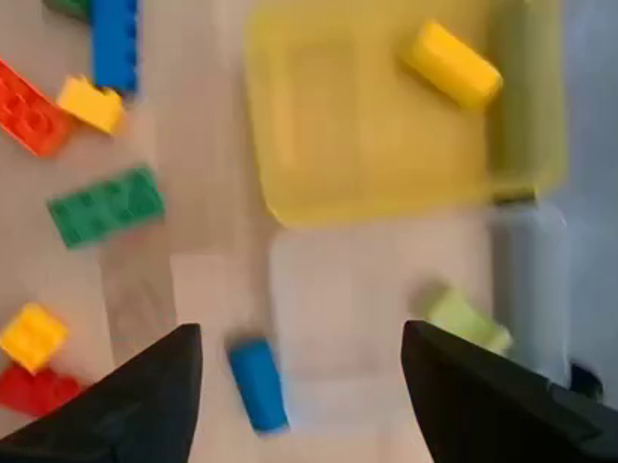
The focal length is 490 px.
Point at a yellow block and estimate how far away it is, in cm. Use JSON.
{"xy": [451, 63], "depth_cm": 31.5}
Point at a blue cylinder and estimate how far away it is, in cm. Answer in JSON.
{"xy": [257, 382], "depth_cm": 33.0}
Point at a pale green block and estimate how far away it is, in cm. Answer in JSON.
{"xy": [465, 319], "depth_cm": 34.5}
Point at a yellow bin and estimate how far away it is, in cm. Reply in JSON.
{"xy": [376, 143], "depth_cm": 34.4}
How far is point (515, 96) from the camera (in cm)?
33.1
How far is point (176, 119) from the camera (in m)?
0.328
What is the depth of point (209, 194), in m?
0.337
